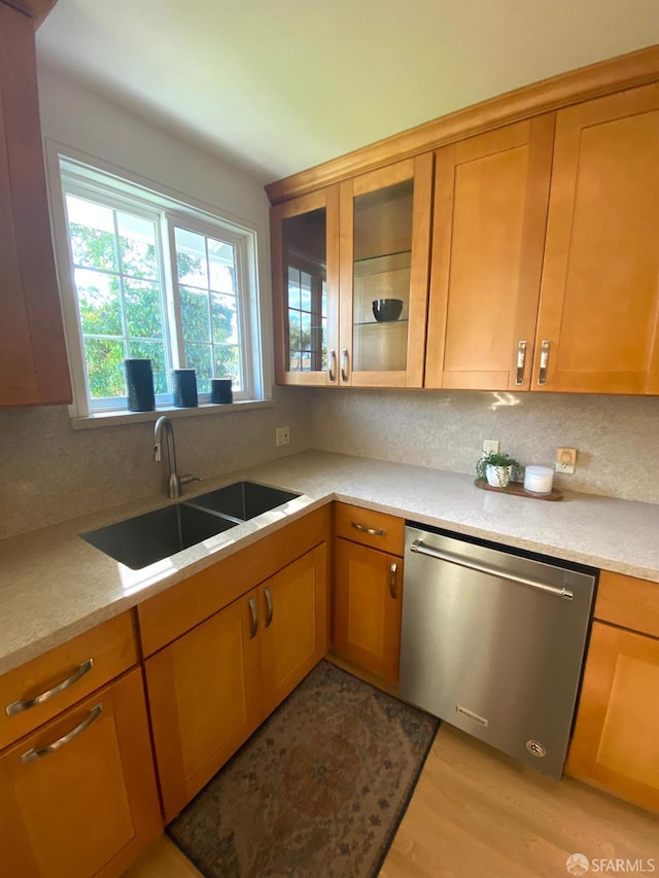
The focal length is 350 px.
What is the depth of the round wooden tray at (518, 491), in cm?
152.4
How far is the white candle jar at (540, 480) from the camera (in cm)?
145.7
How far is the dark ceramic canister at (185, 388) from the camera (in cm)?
156.1
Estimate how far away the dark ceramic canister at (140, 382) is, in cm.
138.8
